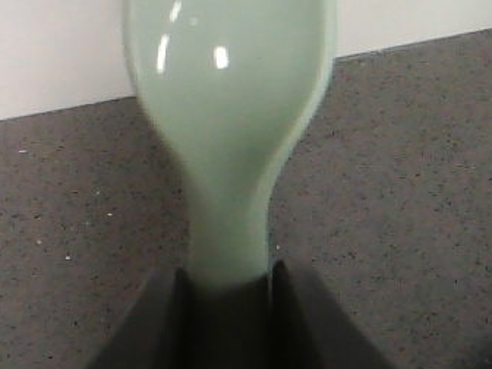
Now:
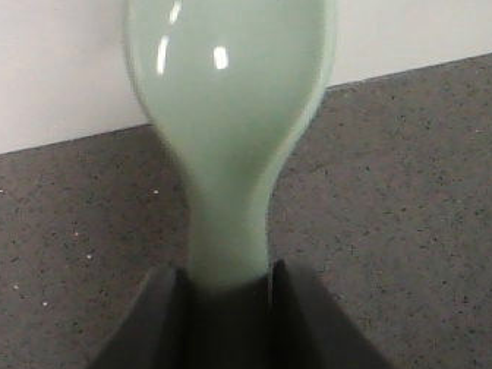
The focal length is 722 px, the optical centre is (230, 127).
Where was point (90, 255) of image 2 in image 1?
[110, 213]
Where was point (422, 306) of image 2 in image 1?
[435, 266]
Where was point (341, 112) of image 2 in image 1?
[358, 80]
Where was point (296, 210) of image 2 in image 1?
[312, 173]
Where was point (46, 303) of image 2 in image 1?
[68, 257]
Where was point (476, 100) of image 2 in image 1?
[491, 70]
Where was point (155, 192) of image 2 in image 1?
hidden
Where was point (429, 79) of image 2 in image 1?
[445, 50]
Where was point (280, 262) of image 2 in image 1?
on the gripper
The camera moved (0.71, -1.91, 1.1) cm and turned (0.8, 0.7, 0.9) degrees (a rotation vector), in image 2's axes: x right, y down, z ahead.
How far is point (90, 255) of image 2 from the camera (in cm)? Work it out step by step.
In image 1: (110, 213)
Lens distortion: small
With the camera's turn undone = (110, 213) rotated by (-0.8, -0.7, -0.9) degrees = (102, 225)
Parallax in y = 225 − 255 = -30 px
Pixels from centre = 225 − 127 = 98 px
Depth = (focal length × move down − pixels from centre × move ahead) / parallax = (722 × (-1.91) − 98 × 1.1) / (-30) = (-1379.02 − 107.8) / (-30) = -1486.82 / (-30) = 49.6 cm
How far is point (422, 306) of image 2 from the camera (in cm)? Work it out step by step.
In image 1: (435, 266)
Lens distortion: small
With the camera's turn undone = (435, 266) rotated by (-0.8, -0.7, -0.9) degrees = (428, 273)
Parallax in y = 273 − 306 = -33 px
Pixels from centre = 273 − 127 = 146 px
Depth = (focal length × move down − pixels from centre × move ahead) / parallax = (722 × (-1.91) − 146 × 1.1) / (-33) = (-1379.02 − 160.6) / (-33) = -1539.62 / (-33) = 46.7 cm
